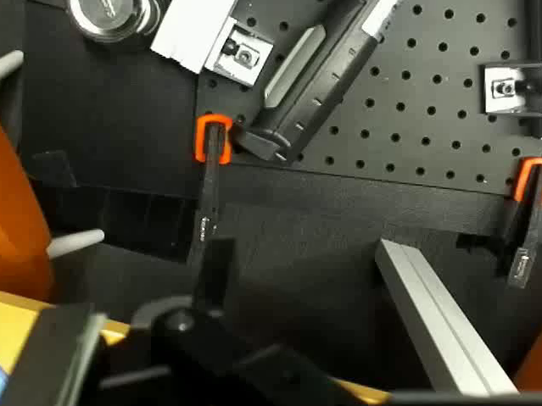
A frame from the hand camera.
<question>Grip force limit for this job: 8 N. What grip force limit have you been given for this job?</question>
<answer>The grip force limit for this job is 8 N.</answer>
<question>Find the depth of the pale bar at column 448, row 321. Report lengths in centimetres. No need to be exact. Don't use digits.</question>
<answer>One hundred twelve centimetres.</answer>
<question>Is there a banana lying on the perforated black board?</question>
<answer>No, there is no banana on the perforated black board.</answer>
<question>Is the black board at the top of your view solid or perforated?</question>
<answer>Perforated with small holes</answer>
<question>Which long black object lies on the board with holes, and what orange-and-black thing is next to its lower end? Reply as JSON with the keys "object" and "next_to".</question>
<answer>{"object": "black tool-like handle", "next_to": "orange and black clamp"}</answer>
